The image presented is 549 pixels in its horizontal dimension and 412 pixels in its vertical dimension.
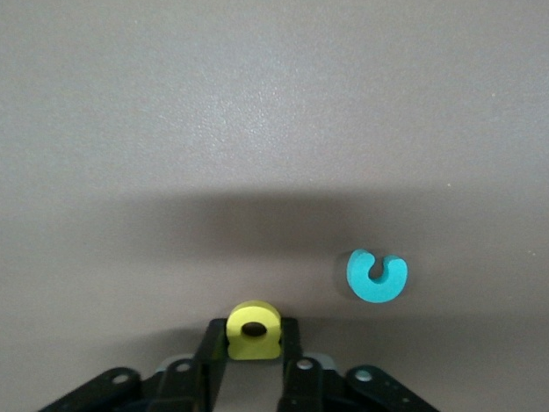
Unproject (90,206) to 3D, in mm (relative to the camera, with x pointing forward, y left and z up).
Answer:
(149, 81, 0)

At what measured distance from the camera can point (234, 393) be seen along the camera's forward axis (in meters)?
0.160

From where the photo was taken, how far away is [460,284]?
6.14 inches

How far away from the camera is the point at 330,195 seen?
15.0 centimetres

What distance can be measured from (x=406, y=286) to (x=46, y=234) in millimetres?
164

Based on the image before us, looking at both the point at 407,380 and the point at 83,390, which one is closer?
the point at 83,390

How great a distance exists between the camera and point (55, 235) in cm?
15.0

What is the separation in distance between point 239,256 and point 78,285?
74 millimetres

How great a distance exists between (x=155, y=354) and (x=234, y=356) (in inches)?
1.48

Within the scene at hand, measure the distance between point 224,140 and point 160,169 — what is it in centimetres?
3.1

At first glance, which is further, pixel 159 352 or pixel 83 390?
pixel 159 352

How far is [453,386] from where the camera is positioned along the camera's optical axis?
0.530 ft

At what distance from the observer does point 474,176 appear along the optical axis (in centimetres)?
15.0

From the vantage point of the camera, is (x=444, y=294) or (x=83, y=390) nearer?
(x=83, y=390)

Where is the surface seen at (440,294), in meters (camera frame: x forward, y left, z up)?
(0.156, -0.077, -0.041)

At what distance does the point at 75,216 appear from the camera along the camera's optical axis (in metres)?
0.149

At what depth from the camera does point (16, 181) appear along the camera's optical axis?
5.78 inches

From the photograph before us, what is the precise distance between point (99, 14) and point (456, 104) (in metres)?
0.155

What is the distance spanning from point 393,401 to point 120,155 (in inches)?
5.38

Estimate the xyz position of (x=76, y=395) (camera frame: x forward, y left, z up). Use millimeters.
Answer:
(100, 59, -56)

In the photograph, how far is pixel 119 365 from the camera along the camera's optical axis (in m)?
0.157
